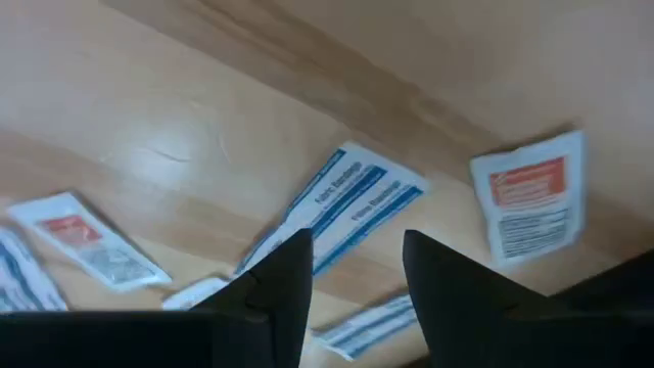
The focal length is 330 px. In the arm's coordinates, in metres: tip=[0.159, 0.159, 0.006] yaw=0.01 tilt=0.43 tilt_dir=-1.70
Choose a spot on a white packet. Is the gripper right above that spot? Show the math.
White packet: pixel (55, 216)
Spot straight below the gripper: (358, 215)
Gap right in the image ≈ -0.115 m
Gap up in the image ≈ -0.007 m
Image right, in the arm's axes = (cos(yaw), sin(yaw)) = (cos(0.01), sin(0.01)) = (1.000, 0.010)
Image up, in the arm's axes = (-sin(yaw), cos(yaw)) = (-0.010, 1.000)
Move = gap right × image right + gap up × image up = -0.115 × (1.000, 0.010) + (-0.007) × (-0.010, 1.000) = (-0.115, -0.008) m
Goal = tip + move = (0.159, 0.159) + (-0.115, -0.008) = (0.044, 0.151) m
Length of the move = √((-0.115)² + (-0.008)²) = 0.115 m
Lined up (within 0.02 m)? 0.115 ≥ 0.02, so no
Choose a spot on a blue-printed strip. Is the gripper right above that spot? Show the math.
Blue-printed strip: pixel (412, 193)
Spot straight below the gripper: (358, 215)
Gap right in the image ≈ 0.017 m
Gap up in the image ≈ 0.012 m
Image right, in the arm's axes = (cos(yaw), sin(yaw)) = (cos(0.01), sin(0.01)) = (1.000, 0.010)
Image up, in the arm's axes = (-sin(yaw), cos(yaw)) = (-0.010, 1.000)
Move = gap right × image right + gap up × image up = 0.017 × (1.000, 0.010) + 0.012 × (-0.010, 1.000) = (0.017, 0.012) m
Goal = tip + move = (0.159, 0.159) + (0.017, 0.012) = (0.176, 0.171) m
Length of the move = √(0.017² + 0.012²) = 0.021 m
Lined up (within 0.02 m)? 0.021 ≥ 0.02, so no
